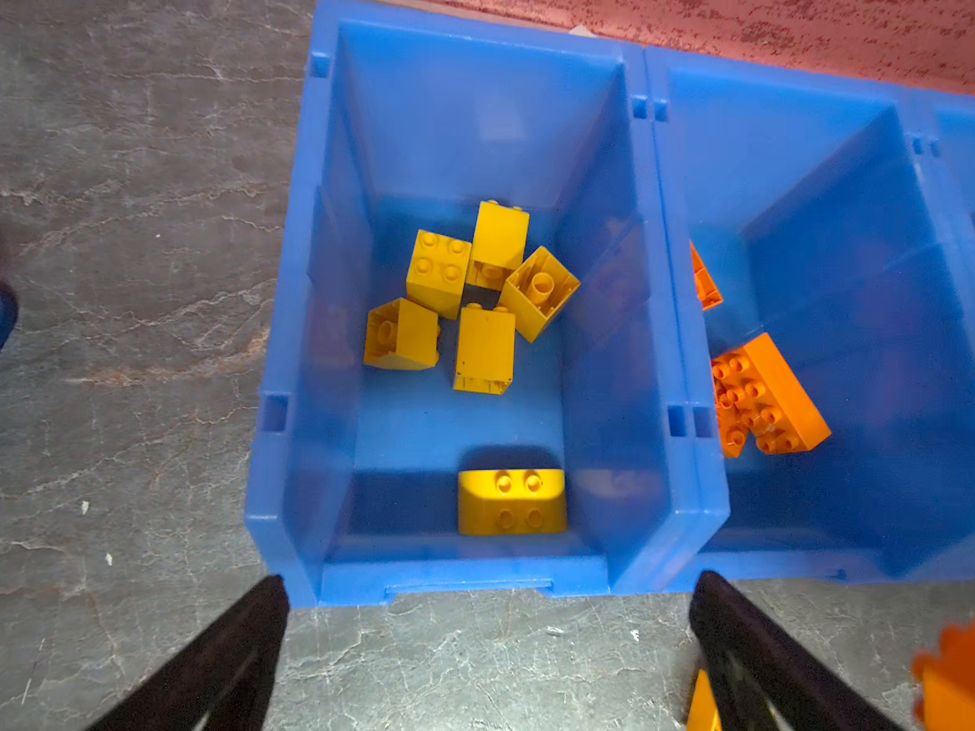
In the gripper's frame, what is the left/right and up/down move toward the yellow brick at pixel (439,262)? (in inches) Left by 1.0 in and up by 1.2 in.
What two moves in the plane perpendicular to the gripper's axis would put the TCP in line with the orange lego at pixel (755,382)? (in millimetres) Right by 156 mm and down by 28 mm.
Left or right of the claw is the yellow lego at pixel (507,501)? Right.
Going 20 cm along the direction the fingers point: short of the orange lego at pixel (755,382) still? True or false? False.
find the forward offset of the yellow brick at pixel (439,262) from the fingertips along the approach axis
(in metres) Roughly 0.170 m.
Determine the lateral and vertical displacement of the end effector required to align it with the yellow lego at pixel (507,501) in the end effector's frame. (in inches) Right by 0.5 in and down by 2.9 in.
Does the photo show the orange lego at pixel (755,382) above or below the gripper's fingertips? Above.
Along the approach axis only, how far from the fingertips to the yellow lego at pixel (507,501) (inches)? Roughly 4.2 in.
